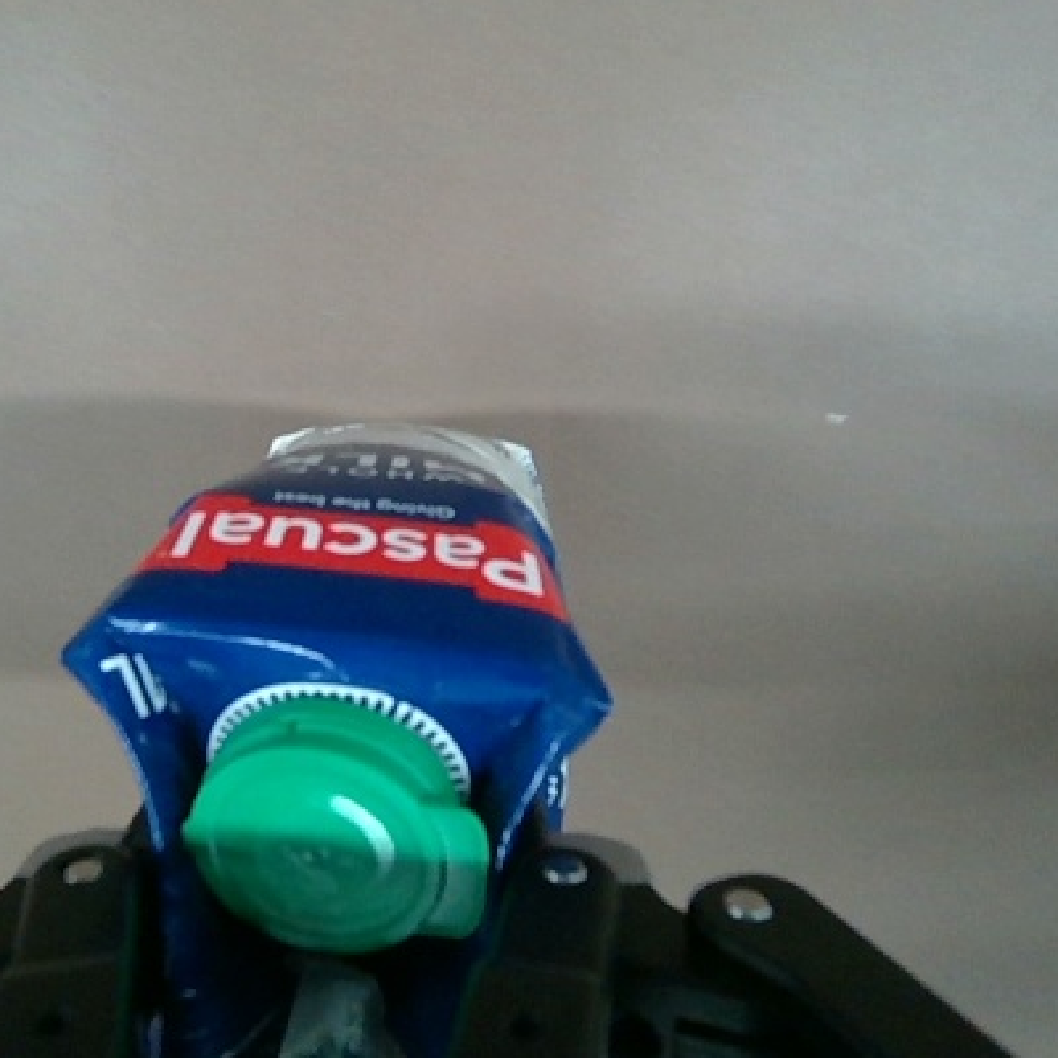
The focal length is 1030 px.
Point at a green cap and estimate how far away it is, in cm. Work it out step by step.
Pixel: (334, 837)
Edge pixels: (209, 766), (481, 902)
Size in the image = sqrt((481 - 209)^2 + (902 - 766)^2) = 304 px
Actual size: about 3.2 cm
Distance = focal length * actual size / size in the image = 1030 * 3.2 / 304 = 10.8 cm
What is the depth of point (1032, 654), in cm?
37.4
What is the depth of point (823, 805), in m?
0.381
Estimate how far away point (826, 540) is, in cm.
36.4
